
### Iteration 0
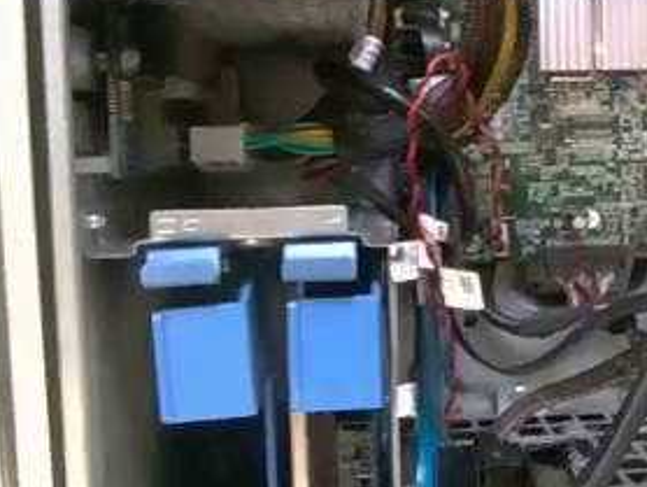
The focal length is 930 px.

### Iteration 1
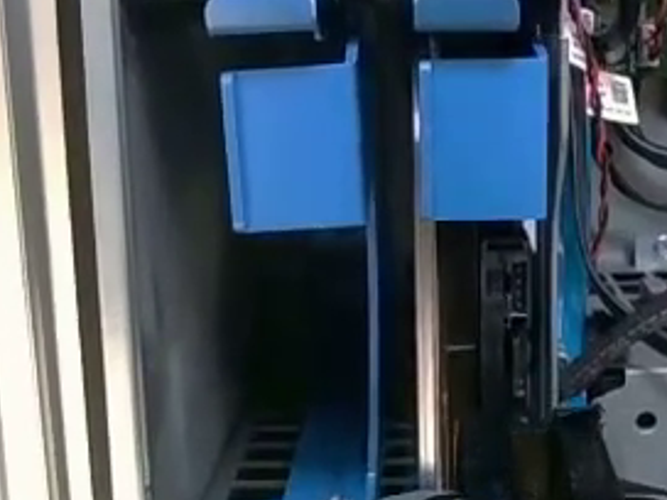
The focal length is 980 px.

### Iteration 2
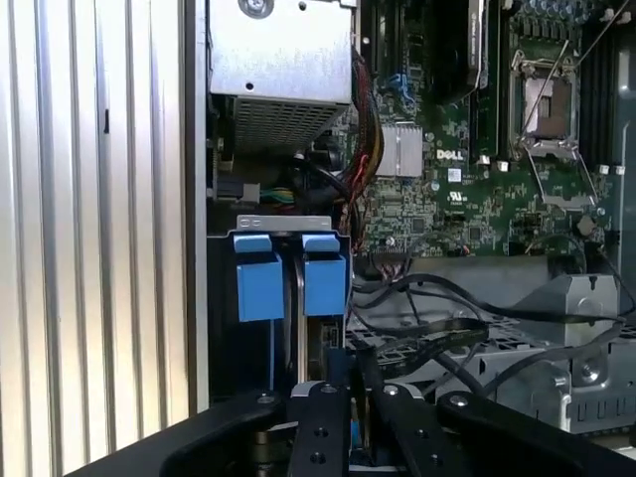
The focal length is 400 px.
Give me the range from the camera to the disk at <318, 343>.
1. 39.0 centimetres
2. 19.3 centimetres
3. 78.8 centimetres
2.
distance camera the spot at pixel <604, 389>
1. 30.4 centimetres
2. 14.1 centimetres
1.
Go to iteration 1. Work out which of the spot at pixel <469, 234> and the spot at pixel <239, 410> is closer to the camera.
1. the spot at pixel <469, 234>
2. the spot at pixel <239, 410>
1.
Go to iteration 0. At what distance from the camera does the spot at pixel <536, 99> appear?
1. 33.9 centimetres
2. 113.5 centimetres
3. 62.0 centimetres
1.
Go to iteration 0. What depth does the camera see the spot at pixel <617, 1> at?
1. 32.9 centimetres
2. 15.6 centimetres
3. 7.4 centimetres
1.
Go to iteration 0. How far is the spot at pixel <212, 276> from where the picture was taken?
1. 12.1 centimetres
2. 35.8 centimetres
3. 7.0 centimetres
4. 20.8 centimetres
4.
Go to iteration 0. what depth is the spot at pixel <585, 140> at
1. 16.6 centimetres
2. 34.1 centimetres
2.
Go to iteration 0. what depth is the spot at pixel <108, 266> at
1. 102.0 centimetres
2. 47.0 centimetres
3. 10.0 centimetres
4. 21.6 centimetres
4.
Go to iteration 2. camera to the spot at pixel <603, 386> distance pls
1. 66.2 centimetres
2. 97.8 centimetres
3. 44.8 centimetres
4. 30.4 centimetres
4.
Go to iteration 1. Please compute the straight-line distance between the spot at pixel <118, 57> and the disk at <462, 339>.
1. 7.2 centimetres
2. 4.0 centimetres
1.
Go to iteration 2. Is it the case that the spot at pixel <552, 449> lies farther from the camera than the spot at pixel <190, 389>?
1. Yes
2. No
2.
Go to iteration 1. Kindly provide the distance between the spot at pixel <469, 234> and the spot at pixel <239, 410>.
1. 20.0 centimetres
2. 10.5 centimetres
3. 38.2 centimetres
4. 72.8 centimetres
2.
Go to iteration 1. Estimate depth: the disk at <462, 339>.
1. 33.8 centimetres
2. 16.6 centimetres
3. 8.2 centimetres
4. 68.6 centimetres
2.
